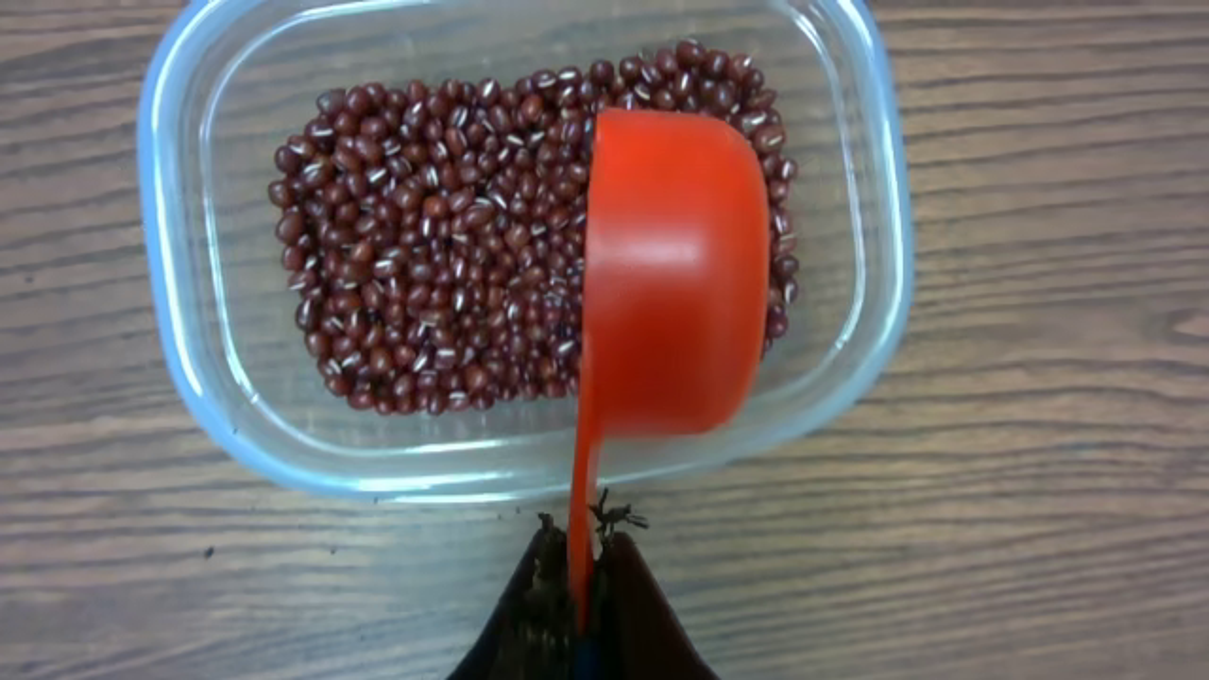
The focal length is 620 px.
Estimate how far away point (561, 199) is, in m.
0.16
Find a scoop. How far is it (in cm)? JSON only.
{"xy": [677, 199], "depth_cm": 9.2}
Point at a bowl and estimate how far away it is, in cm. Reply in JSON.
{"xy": [254, 55], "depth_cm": 19.4}
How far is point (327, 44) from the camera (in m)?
0.20
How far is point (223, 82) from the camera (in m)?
0.19
